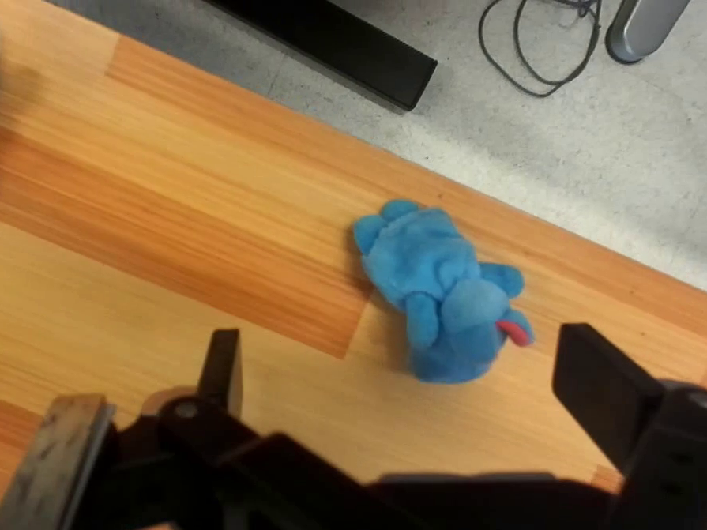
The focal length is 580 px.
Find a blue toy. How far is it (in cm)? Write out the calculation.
Pixel: (434, 276)
Endpoints: (409, 200), (488, 369)
Size in pixels = √((488 - 409)² + (369 - 200)²) = 187 px
Physical size ≈ 6.7 cm
Depth = focal length · physical size / size in pixels = 580 · 6.7 / 187 = 20.8 cm
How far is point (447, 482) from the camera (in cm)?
9.7
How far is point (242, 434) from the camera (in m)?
0.105
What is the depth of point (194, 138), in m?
0.209
